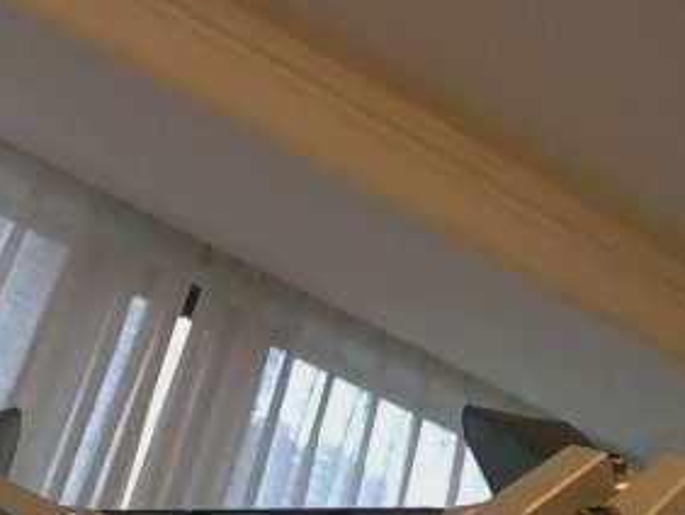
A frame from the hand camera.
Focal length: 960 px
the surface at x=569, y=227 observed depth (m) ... 2.38
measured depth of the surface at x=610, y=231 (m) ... 2.42
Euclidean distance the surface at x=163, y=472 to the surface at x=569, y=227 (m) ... 1.31
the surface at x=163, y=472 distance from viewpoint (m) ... 2.74
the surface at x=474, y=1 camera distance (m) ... 1.85
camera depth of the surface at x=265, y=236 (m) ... 2.53
